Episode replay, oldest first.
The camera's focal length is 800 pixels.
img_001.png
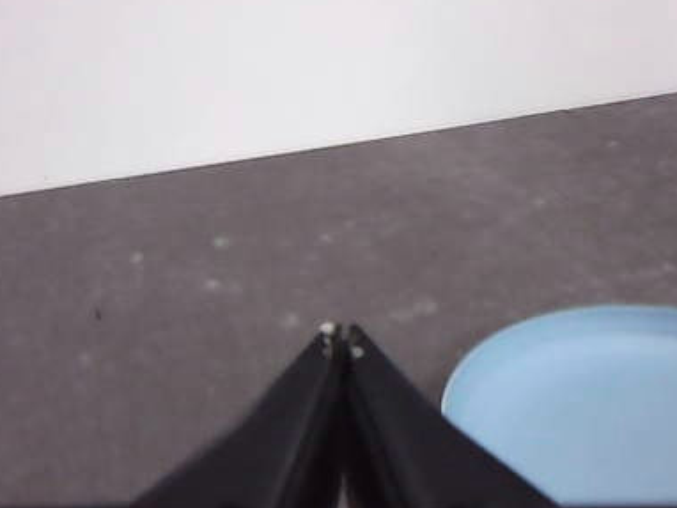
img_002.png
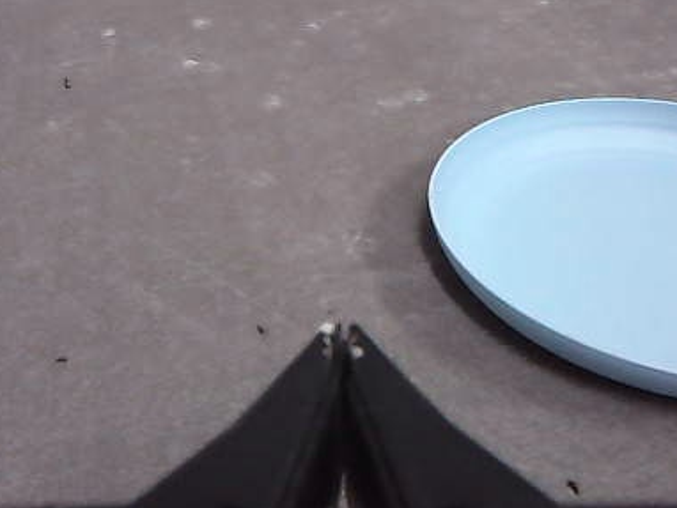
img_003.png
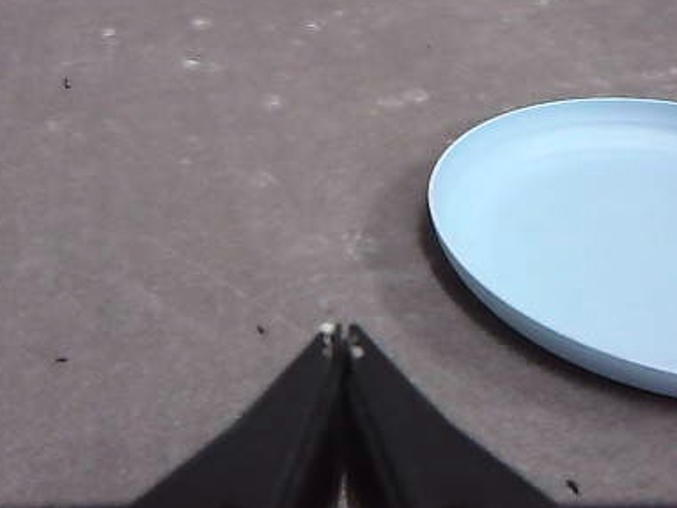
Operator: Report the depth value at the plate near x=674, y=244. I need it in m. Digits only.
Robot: 0.353
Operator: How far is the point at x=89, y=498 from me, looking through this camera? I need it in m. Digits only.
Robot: 0.256
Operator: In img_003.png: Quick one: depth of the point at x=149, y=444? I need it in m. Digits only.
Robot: 0.272
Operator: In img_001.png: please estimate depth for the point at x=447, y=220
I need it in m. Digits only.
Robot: 0.650
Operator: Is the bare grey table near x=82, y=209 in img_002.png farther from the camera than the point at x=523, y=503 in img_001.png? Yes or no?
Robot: yes
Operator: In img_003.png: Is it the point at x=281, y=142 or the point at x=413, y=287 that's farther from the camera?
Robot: point at x=281, y=142
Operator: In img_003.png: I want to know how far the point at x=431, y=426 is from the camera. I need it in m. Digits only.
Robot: 0.096
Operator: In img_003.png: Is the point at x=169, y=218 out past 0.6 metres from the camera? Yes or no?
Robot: no
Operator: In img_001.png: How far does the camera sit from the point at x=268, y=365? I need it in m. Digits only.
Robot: 0.474
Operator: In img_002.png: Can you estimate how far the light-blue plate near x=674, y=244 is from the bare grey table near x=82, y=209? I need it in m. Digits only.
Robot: 0.270
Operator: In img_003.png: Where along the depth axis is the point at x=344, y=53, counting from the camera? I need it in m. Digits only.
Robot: 0.534
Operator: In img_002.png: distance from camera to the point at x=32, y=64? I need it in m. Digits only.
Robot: 0.517
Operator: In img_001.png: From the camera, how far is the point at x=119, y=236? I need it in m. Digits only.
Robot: 0.659
